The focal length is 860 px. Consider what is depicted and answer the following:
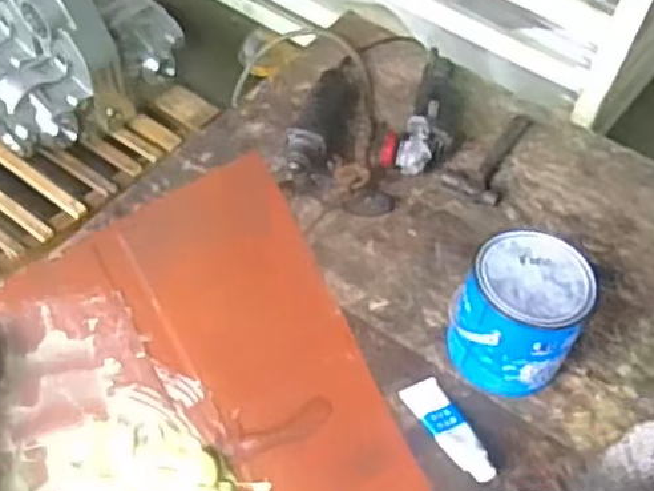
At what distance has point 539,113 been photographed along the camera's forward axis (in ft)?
4.875

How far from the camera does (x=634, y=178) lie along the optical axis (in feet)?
4.591

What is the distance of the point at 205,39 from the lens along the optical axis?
92.22 inches

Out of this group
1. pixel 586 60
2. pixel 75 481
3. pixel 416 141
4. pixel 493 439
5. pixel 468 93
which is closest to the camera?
pixel 75 481

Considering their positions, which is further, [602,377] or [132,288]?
[602,377]

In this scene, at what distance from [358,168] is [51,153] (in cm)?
78.7

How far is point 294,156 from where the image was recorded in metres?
1.321

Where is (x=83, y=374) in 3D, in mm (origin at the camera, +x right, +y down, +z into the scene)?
(-107, 56, 373)

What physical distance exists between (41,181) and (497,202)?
3.108 ft

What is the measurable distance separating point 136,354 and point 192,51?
2096 millimetres

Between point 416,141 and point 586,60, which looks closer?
point 416,141

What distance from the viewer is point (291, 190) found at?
4.236 feet

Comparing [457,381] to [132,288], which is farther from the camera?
[457,381]

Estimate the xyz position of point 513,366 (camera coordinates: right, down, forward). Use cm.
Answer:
(22.9, 14.9, 107.1)

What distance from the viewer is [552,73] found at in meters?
1.823

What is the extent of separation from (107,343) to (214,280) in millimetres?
55

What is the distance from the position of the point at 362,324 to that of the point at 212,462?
0.826 metres

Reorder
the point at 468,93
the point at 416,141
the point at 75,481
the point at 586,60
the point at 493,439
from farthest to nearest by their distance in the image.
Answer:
the point at 586,60 → the point at 468,93 → the point at 416,141 → the point at 493,439 → the point at 75,481

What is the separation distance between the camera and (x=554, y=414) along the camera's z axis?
112.0 centimetres

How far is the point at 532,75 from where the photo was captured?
6.189ft

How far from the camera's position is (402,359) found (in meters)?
1.156

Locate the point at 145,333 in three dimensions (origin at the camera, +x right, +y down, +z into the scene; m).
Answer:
(-0.081, 0.039, 0.382)

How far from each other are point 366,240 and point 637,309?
393mm
